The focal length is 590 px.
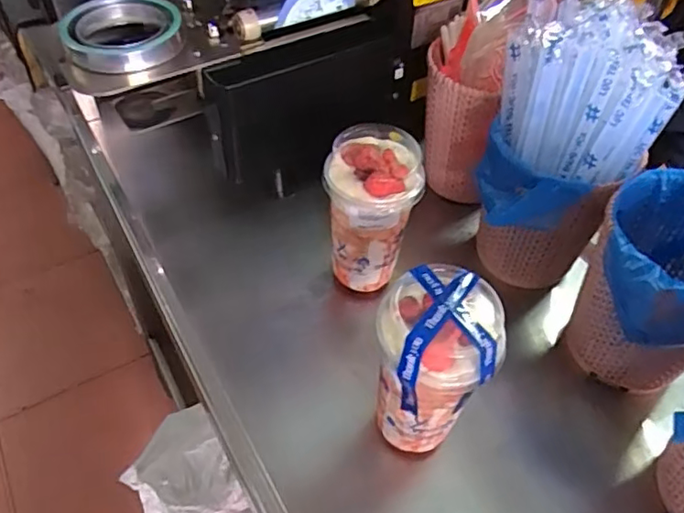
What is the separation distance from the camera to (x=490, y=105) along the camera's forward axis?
0.607 metres

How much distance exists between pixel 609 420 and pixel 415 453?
7.55 inches

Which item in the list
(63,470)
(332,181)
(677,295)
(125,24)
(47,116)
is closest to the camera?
(677,295)

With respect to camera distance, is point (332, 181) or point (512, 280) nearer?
point (332, 181)

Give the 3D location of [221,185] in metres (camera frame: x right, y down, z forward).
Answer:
(-0.161, -0.095, 0.771)

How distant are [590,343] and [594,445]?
3.64 inches

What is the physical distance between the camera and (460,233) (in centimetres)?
71.1

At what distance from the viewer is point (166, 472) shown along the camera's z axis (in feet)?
2.576

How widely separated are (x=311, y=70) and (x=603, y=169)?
1.044 feet

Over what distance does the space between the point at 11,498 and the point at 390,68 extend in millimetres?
1348

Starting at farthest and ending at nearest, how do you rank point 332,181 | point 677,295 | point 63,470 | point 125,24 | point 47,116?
point 63,470, point 47,116, point 125,24, point 332,181, point 677,295

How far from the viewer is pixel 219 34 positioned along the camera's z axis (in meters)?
0.612

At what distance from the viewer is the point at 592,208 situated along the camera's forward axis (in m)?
0.548

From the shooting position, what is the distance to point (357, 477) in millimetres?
529

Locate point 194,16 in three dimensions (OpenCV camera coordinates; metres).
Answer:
(-0.166, -0.271, 0.642)

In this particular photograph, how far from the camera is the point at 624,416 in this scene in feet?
1.875

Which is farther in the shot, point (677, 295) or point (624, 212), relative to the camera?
point (624, 212)

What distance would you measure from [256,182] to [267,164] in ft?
0.108

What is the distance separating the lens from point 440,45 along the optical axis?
0.659m

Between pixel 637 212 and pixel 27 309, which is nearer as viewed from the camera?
pixel 637 212

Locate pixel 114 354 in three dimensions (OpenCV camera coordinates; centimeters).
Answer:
(-56.7, 24.3, 146.2)

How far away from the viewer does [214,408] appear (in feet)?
1.625

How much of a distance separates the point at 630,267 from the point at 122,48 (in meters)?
0.497
